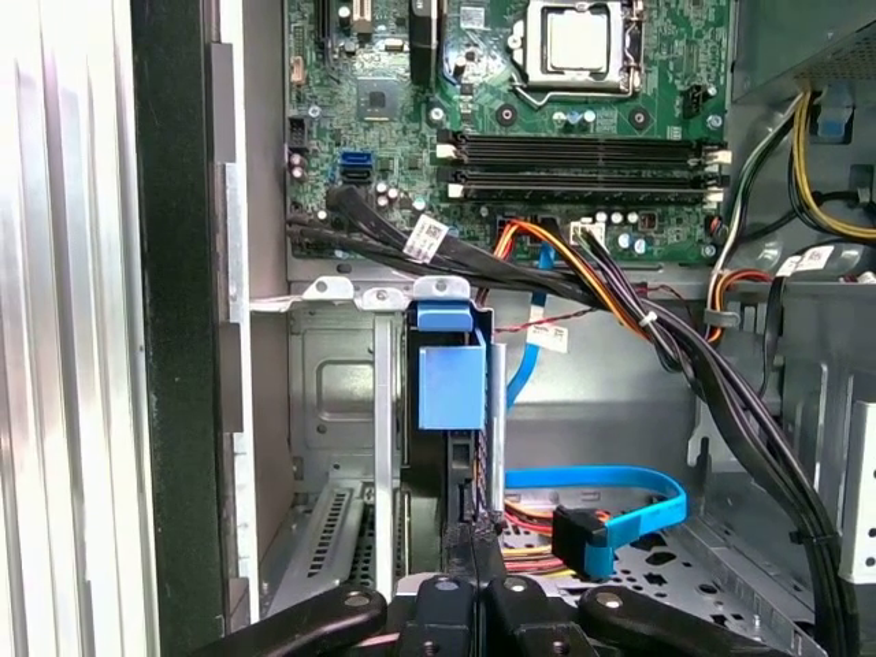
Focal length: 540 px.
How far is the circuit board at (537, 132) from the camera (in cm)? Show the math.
True size ≈ 23.1 cm
Edge pixels: (305, 132), (722, 132)
Size in the image = 722 − 305 = 417 px
Distance = focal length × true size / size in the image = 540 × 23.1 / 417 = 29.9 cm
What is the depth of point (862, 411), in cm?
17.1
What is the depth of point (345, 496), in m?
0.30
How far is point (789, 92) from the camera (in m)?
0.29
